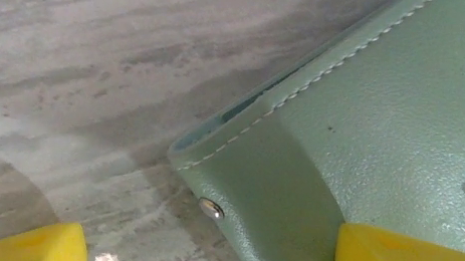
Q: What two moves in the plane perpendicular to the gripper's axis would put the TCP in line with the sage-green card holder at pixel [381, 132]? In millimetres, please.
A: right 37 millimetres / up 28 millimetres
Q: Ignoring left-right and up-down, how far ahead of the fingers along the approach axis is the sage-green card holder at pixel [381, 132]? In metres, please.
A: 0.006 metres
